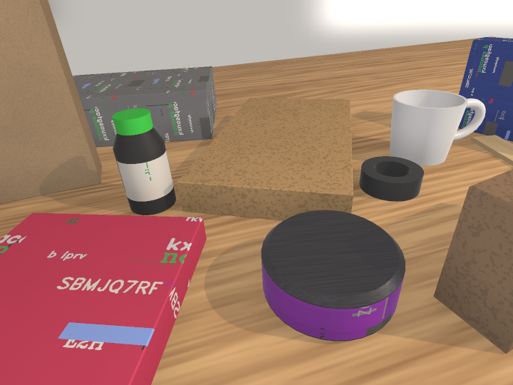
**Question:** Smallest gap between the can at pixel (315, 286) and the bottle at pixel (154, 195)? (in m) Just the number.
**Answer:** 0.121

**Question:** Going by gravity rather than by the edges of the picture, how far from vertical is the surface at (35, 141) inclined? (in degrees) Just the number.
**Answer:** 0

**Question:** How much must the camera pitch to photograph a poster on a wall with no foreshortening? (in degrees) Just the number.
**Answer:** 31

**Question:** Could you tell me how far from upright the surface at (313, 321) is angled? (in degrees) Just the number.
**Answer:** 0

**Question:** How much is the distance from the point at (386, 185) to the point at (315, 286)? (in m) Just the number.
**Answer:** 0.157

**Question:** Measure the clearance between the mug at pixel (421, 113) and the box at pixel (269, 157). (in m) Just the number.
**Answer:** 0.043

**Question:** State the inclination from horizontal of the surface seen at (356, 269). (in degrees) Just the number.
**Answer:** 0

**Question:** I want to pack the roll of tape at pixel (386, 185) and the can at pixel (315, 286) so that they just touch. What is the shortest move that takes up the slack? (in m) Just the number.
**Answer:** 0.079

